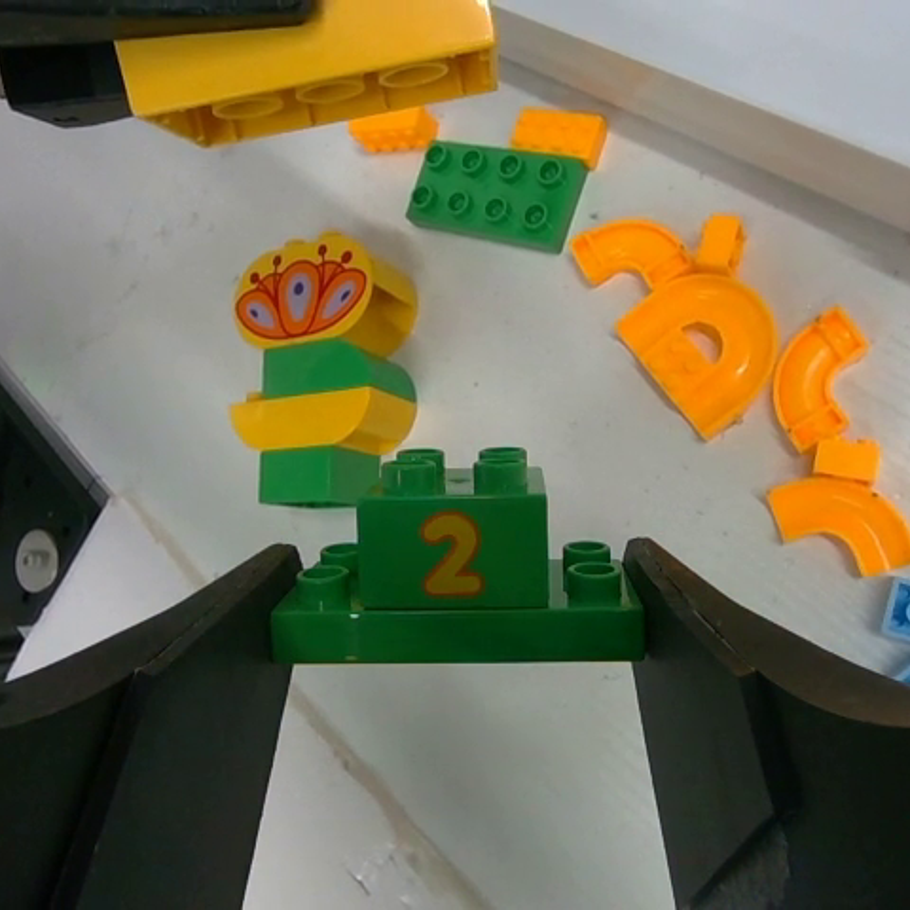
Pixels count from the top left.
**Question:** If a grayscale depth render shows close things white and distant things black, which would be whiter, the yellow brick located at (x=368, y=57) or the green brick located at (x=478, y=190)?
**Answer:** The yellow brick.

**Question:** Suppose we store range-from-camera for the yellow brick located at (x=368, y=57) and the green brick located at (x=478, y=190). Which gets the minimum of the two ranges, the yellow brick located at (x=368, y=57) or the green brick located at (x=478, y=190)?
**Answer:** The yellow brick.

